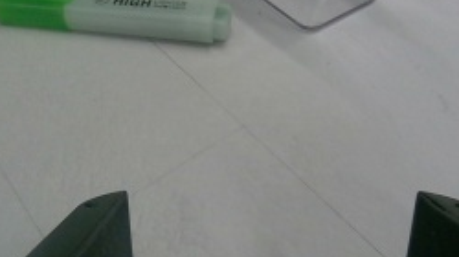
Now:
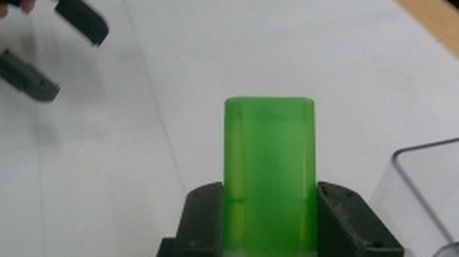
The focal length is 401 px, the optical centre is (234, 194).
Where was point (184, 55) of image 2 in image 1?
out of view
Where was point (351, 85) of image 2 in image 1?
out of view
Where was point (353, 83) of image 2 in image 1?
out of view
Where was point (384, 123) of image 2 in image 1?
out of view
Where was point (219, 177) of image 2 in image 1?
out of view
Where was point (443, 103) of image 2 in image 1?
out of view
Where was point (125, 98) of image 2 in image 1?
out of view
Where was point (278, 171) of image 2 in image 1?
out of view
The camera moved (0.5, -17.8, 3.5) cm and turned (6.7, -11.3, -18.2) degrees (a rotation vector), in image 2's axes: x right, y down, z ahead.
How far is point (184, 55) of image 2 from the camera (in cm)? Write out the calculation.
Same point in image 1: out of view, so can't triangulate
Depth ≈ 35.8 cm
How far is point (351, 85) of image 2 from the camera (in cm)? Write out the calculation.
Same point in image 1: out of view, so can't triangulate
Depth ≈ 34.9 cm
